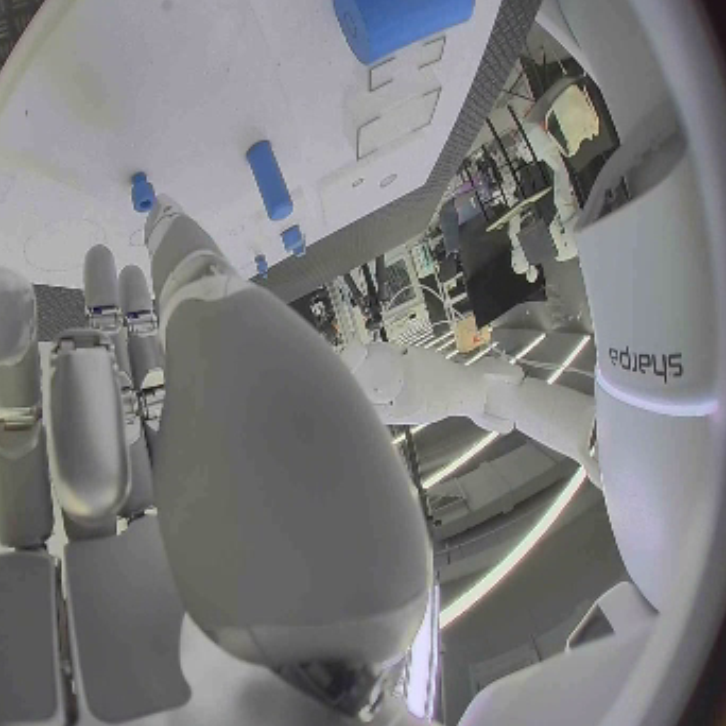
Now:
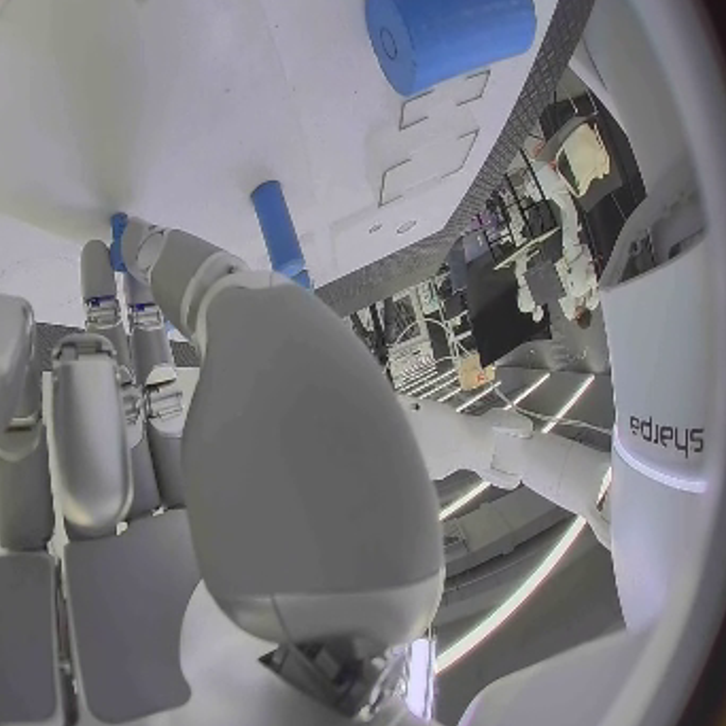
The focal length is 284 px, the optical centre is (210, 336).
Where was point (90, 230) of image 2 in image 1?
[113, 189]
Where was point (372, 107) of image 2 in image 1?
[345, 74]
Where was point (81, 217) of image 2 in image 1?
[106, 177]
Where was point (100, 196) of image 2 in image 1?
[123, 156]
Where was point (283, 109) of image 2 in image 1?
[270, 81]
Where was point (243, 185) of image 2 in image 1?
[239, 145]
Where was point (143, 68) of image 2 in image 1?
[164, 55]
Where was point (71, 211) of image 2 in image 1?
[98, 172]
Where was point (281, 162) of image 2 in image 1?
[270, 124]
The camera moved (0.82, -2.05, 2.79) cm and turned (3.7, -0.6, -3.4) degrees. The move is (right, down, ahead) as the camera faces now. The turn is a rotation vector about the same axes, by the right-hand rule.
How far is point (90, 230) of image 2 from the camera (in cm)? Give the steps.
Same point in image 1: (113, 189)
Lens distortion: too large to triangulate
Depth by eye ~ 13.3 cm
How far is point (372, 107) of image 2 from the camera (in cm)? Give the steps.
Same point in image 1: (345, 74)
Lens distortion: too large to triangulate
Depth by eye ~ 11.2 cm
